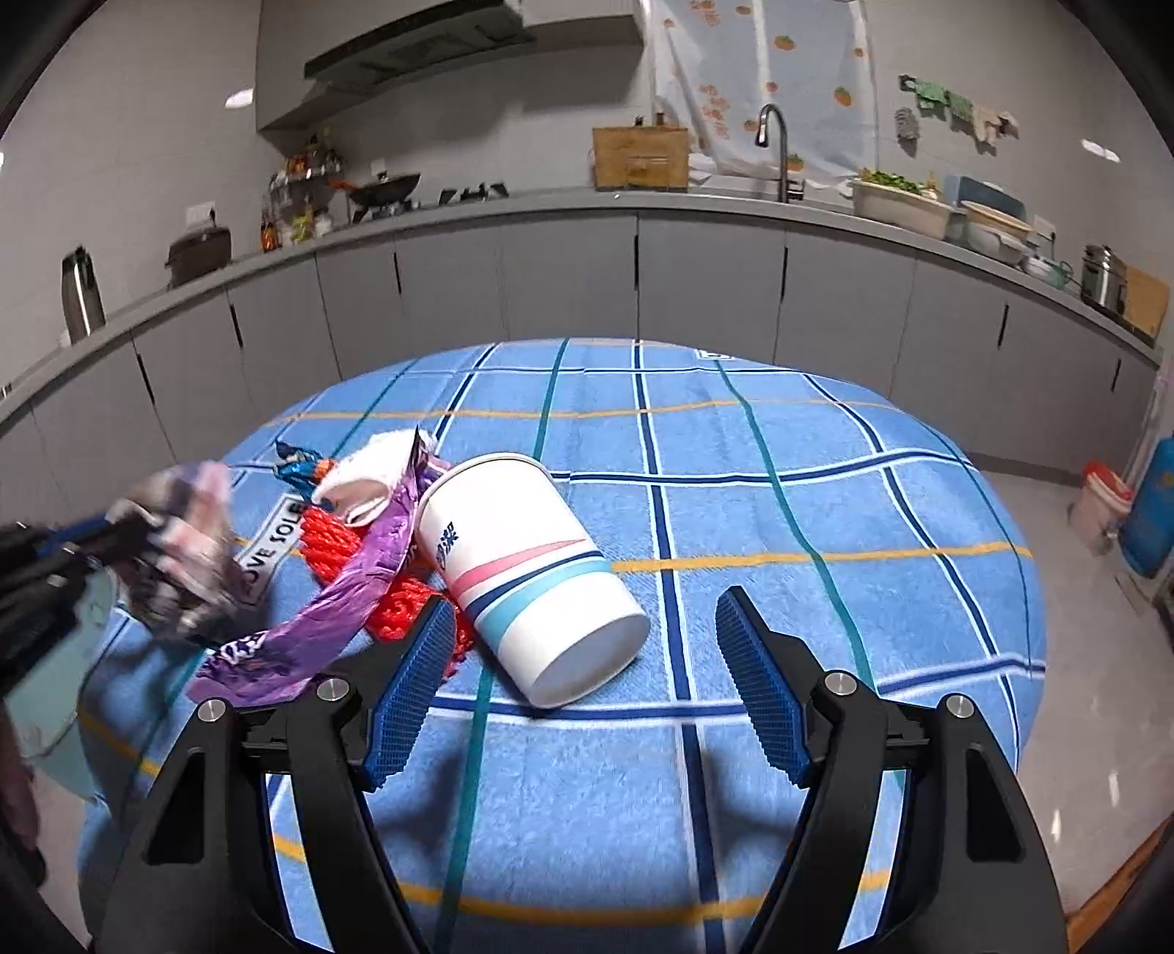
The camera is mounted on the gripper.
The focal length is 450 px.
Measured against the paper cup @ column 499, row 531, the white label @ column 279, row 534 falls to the left in the image.
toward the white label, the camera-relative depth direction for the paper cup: farther
